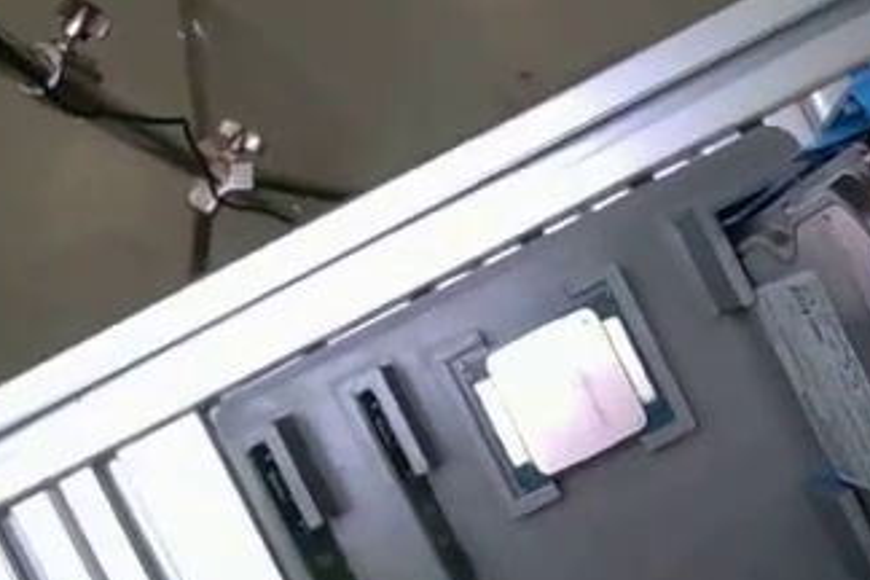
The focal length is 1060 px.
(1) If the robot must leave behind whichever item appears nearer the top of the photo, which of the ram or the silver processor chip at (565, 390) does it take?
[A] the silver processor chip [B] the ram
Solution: [B] the ram
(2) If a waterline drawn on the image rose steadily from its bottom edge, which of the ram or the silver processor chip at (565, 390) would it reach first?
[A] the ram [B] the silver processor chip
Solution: [A] the ram
